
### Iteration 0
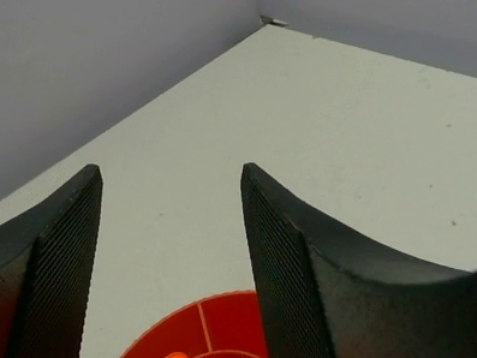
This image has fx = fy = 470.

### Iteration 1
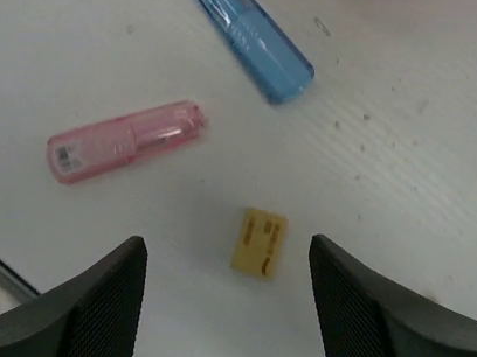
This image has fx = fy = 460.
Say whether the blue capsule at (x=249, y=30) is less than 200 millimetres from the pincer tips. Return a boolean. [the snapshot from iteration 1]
true
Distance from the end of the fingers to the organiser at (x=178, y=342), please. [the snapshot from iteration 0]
131 millimetres
